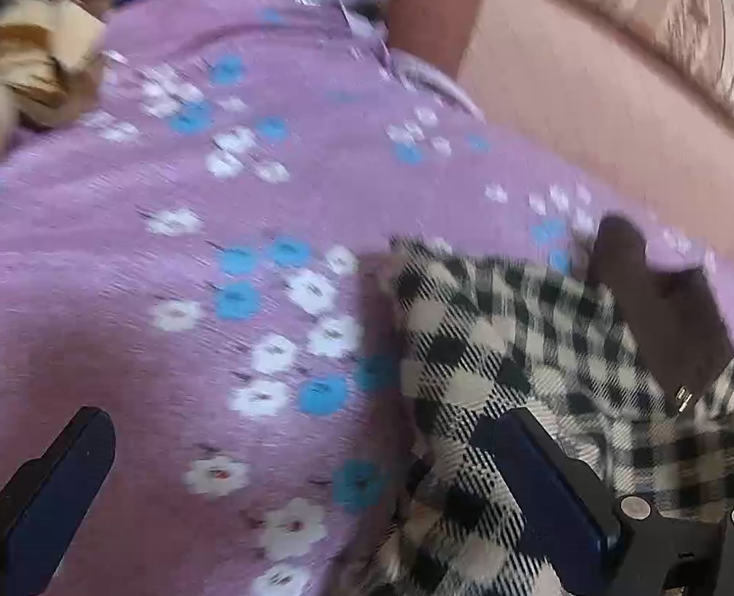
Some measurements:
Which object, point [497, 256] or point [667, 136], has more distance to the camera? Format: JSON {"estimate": "point [667, 136]"}
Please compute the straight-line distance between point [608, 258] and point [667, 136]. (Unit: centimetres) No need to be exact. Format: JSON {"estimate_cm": 29}
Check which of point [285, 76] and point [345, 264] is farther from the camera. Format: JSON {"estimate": "point [285, 76]"}
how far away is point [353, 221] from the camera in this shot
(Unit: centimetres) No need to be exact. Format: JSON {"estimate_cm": 26}
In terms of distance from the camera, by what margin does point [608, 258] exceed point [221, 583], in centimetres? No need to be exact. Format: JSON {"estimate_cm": 16}
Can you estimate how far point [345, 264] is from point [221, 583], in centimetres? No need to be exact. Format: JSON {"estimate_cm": 17}
